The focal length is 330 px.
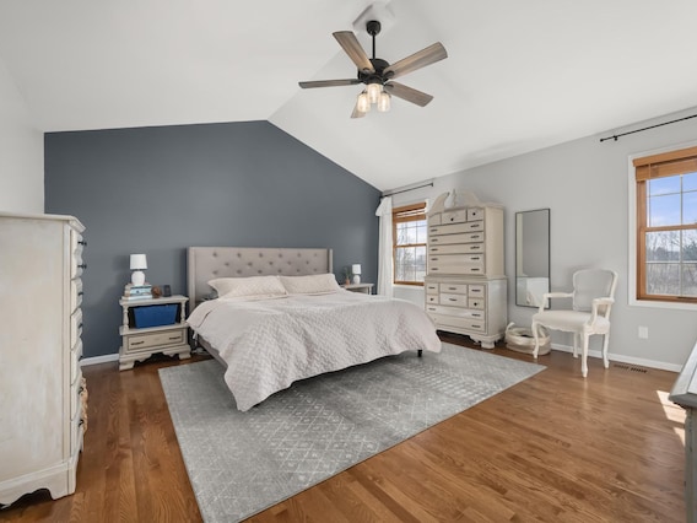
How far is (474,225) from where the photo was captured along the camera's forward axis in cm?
422

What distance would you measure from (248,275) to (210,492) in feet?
10.6

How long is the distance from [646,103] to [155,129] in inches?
206

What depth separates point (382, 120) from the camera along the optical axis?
14.2 feet

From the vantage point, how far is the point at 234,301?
365 centimetres

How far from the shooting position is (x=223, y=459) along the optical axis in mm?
1867

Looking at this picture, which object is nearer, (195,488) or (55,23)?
(195,488)

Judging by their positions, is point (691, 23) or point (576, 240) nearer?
point (691, 23)

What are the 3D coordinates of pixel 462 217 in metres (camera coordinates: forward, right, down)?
(4.38, 1.53, -0.59)

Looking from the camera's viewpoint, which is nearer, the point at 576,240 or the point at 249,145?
the point at 576,240

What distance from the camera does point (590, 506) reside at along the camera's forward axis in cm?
143

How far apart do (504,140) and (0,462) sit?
486 centimetres

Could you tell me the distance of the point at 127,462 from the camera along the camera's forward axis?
191cm

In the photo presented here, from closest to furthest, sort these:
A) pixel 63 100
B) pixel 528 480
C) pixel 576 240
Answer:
1. pixel 528 480
2. pixel 63 100
3. pixel 576 240

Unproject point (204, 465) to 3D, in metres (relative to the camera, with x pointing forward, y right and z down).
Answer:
(1.82, -0.76, 1.09)

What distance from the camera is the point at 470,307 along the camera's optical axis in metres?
4.18

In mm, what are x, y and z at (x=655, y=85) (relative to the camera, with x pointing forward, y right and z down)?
(2726, 2659, -1522)

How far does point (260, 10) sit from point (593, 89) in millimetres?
2926

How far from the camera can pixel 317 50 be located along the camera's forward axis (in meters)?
3.11

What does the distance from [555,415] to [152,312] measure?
3896 millimetres

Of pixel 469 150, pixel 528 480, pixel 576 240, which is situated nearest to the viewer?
pixel 528 480

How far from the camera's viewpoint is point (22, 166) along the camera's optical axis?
9.47 feet

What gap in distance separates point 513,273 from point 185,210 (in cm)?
432
